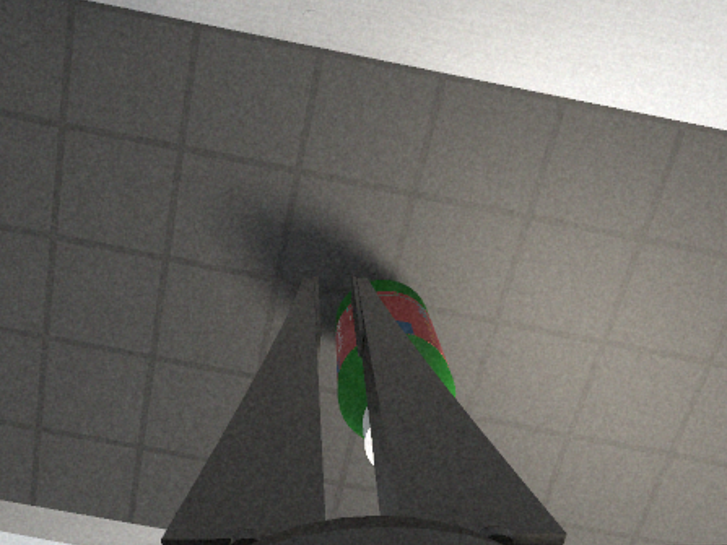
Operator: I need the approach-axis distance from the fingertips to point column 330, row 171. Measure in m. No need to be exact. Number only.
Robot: 0.13
